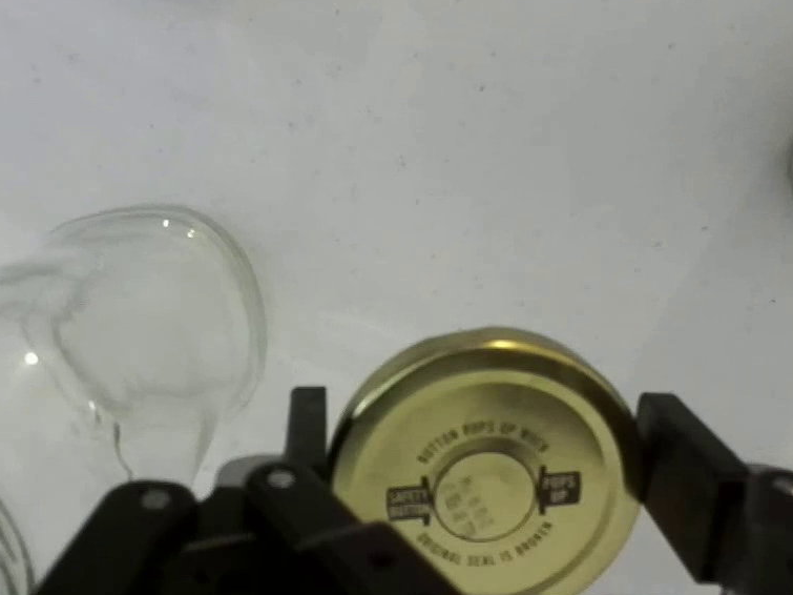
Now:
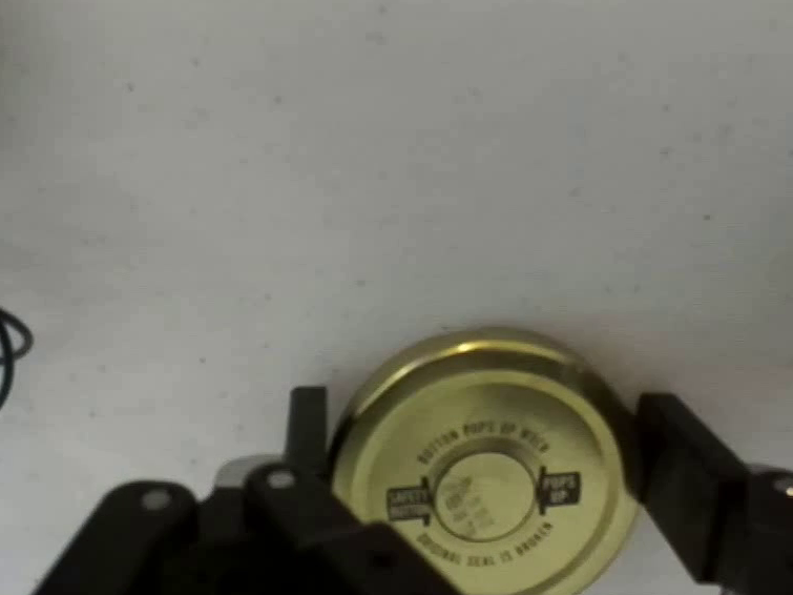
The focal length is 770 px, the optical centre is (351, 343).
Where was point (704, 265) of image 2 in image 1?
[673, 75]
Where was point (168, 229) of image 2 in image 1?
out of view
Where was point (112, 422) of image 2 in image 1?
[266, 30]
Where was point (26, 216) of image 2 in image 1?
out of view
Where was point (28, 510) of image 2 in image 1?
[179, 72]
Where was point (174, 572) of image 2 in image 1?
on the gripper
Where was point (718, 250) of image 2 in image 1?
[685, 69]
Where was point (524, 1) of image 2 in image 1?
out of view
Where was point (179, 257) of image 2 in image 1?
out of view
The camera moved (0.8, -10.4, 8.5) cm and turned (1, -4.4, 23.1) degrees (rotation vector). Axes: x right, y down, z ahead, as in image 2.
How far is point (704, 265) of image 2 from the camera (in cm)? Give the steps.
Same point in image 1: (673, 75)
Lens distortion: small
Without the rotation = (673, 75) rotated by (-1, 4.4, -23.1) degrees = (607, -37)
Parallax in y = -37 - 265 = -302 px
Pixels from centre = -37 - 343 = -380 px
Depth = (focal length * move down - pixels from centre * move ahead) / parallax = (770 * (-10.4) - (-380) * 8.5) / (-302) = (-8008 - (-3230)) / (-302) = -4778 / (-302) = 15.8 cm
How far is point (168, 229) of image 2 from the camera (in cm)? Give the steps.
Same point in image 1: out of view, so can't triangulate
Depth by eye ≈ 16.2 cm
